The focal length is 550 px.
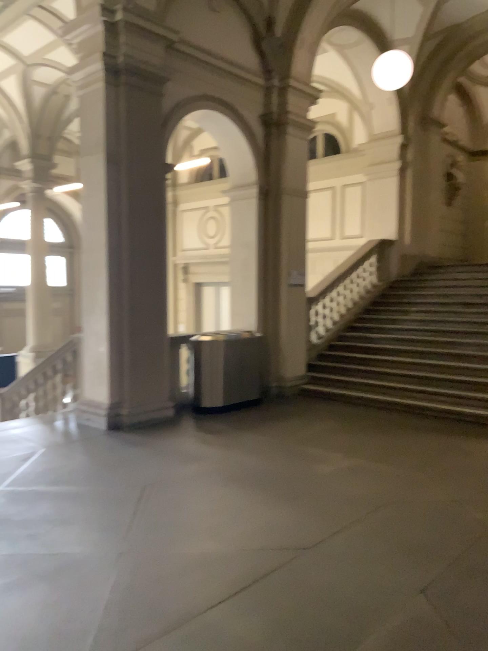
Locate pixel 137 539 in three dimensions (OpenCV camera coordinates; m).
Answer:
(-0.67, 1.39, 3.44)

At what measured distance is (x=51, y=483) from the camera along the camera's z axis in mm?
4410

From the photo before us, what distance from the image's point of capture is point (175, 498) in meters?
4.11

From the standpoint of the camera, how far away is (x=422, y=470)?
15.5 ft

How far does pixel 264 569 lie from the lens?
10.1ft

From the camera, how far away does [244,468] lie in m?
4.80

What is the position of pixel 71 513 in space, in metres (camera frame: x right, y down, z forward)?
(-1.21, 1.37, 3.83)

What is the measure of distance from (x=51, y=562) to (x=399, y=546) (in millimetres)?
2083

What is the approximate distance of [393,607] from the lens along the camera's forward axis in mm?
2727

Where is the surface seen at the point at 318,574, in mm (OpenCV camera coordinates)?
(416, 1427, 3037)

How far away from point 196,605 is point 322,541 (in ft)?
3.33

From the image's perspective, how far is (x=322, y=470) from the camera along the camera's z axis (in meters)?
4.74

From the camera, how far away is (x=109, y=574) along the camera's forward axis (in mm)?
3023

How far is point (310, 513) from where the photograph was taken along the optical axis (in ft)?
12.6
